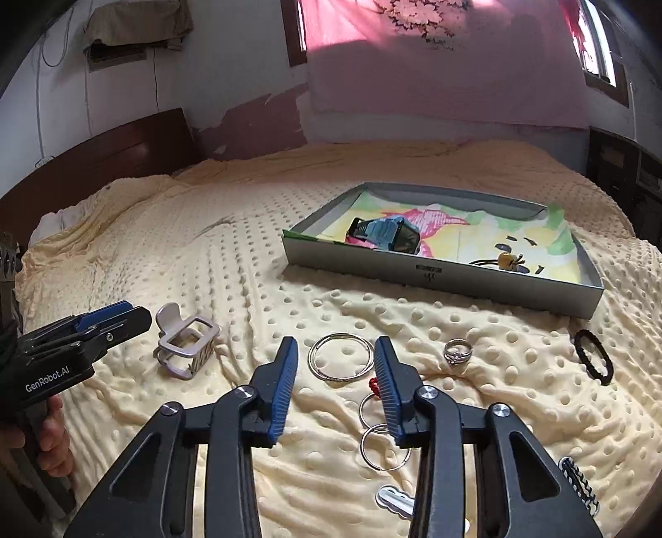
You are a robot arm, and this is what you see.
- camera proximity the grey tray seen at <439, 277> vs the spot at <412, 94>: The grey tray seen at <439, 277>.
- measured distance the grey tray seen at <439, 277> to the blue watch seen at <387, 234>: 0.062 metres.
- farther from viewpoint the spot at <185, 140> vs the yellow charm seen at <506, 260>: The spot at <185, 140>.
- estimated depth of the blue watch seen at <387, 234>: 0.227 metres.
